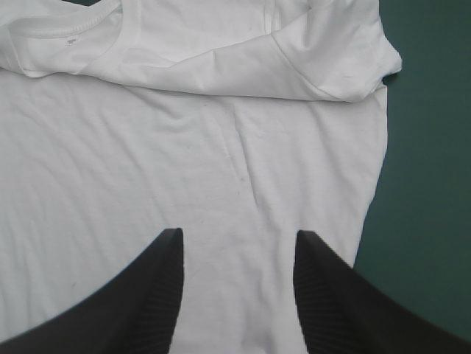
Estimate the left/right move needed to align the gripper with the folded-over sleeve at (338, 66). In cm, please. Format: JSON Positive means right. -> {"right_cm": 10.5}
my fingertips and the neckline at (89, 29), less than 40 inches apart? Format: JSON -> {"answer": true}
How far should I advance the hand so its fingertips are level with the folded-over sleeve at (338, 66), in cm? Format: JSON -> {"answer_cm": 28.2}
